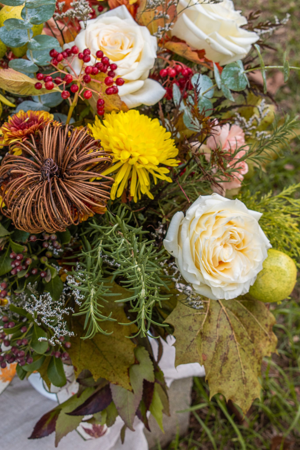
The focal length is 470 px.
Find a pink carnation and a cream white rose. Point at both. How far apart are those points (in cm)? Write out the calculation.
Pink carnation: at (230, 146), depth ≈ 44.1 cm
Cream white rose: at (217, 246), depth ≈ 38.9 cm
Gap in the image plane ≈ 9.2 cm
Depth gap = 44.1 − 38.9 = 5.2 cm
Total distance = √(gap in the image plane² + depth gap²) = √(9.2² + 5.2²) = 10.6 cm
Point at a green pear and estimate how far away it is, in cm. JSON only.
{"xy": [275, 278], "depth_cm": 43.8}
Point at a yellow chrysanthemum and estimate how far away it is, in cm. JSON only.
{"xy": [135, 151], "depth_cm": 37.5}
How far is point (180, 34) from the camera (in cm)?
45.8
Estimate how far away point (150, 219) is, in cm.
46.5
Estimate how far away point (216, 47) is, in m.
0.438
